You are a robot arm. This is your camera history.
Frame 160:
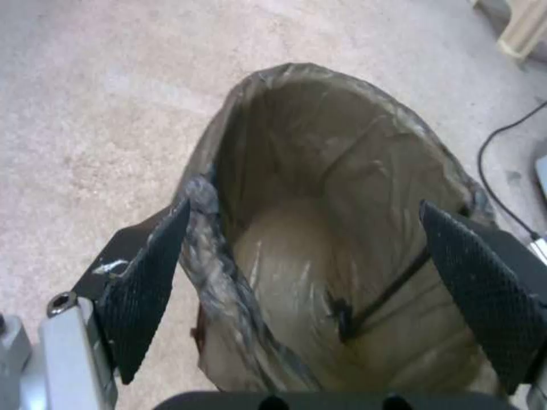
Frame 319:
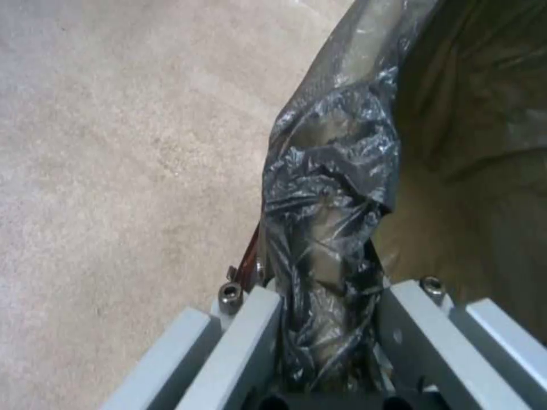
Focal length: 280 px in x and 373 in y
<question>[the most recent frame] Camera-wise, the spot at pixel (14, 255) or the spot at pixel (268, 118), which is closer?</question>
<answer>The spot at pixel (14, 255)</answer>
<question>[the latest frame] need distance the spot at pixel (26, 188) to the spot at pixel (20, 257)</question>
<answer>8.0 centimetres</answer>
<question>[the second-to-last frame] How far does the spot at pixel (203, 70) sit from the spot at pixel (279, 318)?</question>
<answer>41.4 centimetres</answer>
